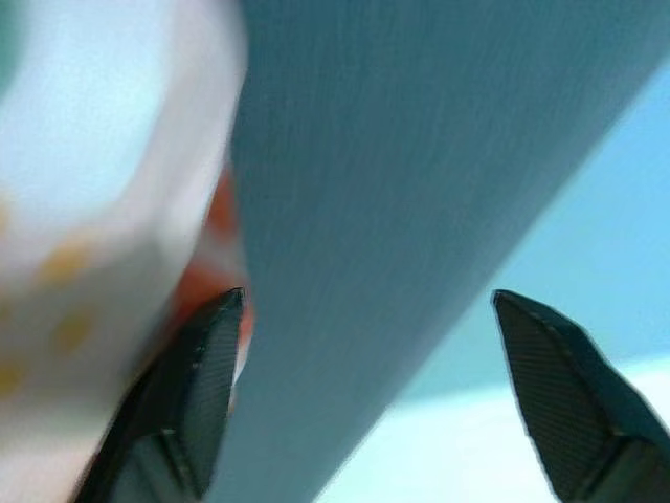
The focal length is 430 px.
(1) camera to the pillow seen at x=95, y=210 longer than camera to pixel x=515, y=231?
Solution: no
